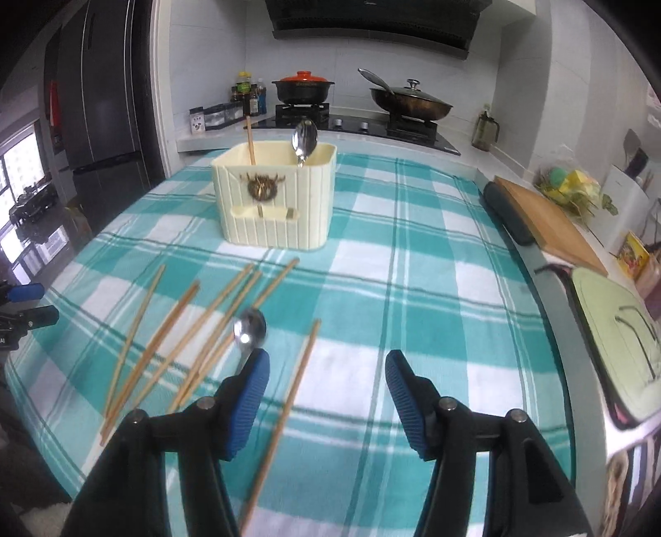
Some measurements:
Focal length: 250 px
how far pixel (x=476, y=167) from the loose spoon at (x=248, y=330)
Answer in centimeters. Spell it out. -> Seventy-four centimetres
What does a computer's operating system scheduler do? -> It decides which process or thread gets to run on the processor and when.
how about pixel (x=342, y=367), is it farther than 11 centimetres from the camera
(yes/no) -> Yes
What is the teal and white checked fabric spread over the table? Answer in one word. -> Tablecloth
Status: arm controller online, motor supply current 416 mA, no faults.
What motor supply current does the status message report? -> 416 mA
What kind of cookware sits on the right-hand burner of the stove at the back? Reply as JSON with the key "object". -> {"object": "pan"}
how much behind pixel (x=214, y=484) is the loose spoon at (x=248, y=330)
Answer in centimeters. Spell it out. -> Nineteen centimetres
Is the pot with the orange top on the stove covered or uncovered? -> Covered with its lid
